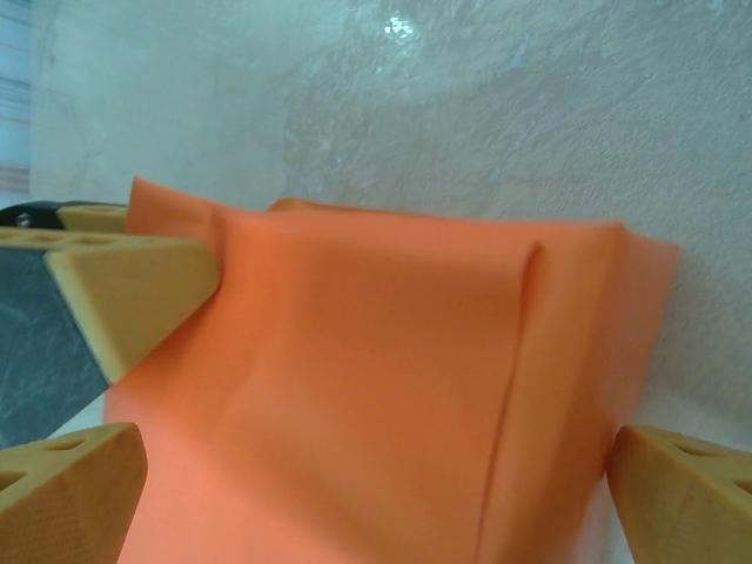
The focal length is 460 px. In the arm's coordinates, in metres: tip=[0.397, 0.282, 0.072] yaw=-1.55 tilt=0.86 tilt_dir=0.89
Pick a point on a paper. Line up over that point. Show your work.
Paper: at (376, 353)
Spot straight below the gripper: (418, 431)
Error right in the picture ≈ -0.012 m
Error up in the picture ≈ 0.016 m
Picture right, in the arm's axes = (cos(yaw), sin(yaw)) = (cos(-1.55), sin(-1.55)) = (0.021, -1.000)
Picture up, in the arm's axes = (-sin(yaw), cos(yaw)) = (1.000, 0.021)
Move = error right × picture right + error up × picture up = -0.012 × (0.021, -1.000) + 0.016 × (1.000, 0.021) = (0.016, 0.012) m
Goal = tip + move = (0.397, 0.282) + (0.016, 0.012) = (0.413, 0.294) m
Length of the move = √(0.016² + 0.012²) = 0.02000 m
Already lined up (within 0.02 m)? 0.02000 ≥ 0.02, so no
